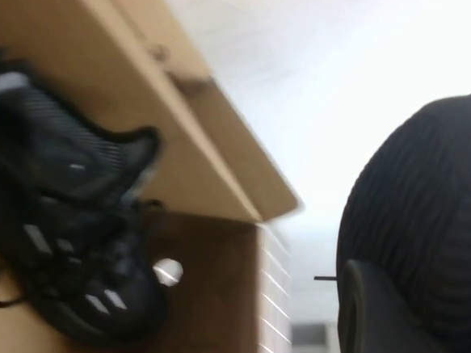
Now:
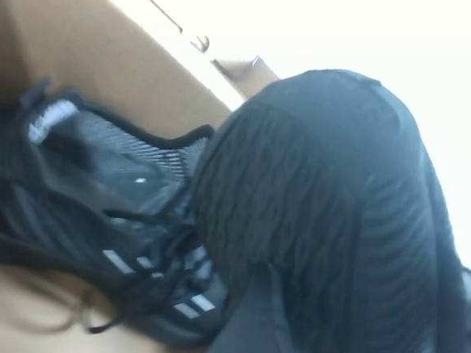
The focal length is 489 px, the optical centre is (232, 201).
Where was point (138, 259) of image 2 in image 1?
[58, 240]
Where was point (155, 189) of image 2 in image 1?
[90, 177]
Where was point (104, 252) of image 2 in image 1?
[25, 226]
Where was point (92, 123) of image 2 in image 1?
[40, 100]
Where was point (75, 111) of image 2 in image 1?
[26, 85]
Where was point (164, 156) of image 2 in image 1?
[104, 147]
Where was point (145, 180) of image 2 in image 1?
[80, 166]
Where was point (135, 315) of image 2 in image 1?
[43, 298]
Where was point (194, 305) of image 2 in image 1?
[105, 300]
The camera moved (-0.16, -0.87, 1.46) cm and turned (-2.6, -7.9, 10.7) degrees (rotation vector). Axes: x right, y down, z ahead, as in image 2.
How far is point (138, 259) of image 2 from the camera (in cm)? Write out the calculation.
In image 1: (58, 240)
Lens distortion: small
With the camera's turn undone = (58, 240) rotated by (2.6, 7.9, -10.7) degrees = (139, 241)
Parallax in y = 241 − 259 = -18 px
Pixels from centre = 241 − 201 = 40 px
Depth = (focal length × move down − pixels from centre × move ahead) / parallax = (489 × (-0.87) − 40 × 1.46) / (-18) = (-425.43 − 58.4) / (-18) = -483.83 / (-18) = 26.9 cm
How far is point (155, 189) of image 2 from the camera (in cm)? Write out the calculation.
In image 1: (90, 177)
Lens distortion: small
With the camera's turn undone = (90, 177) rotated by (2.6, 7.9, -10.7) degrees = (156, 176)
Parallax in y = 176 − 189 = -13 px
Pixels from centre = 176 − 201 = -25 px
Depth = (focal length × move down − pixels from centre × move ahead) / parallax = (489 × (-0.87) − (-25) × 1.46) / (-13) = (-425.43 − (-36.5)) / (-13) = -388.93 / (-13) = 29.9 cm
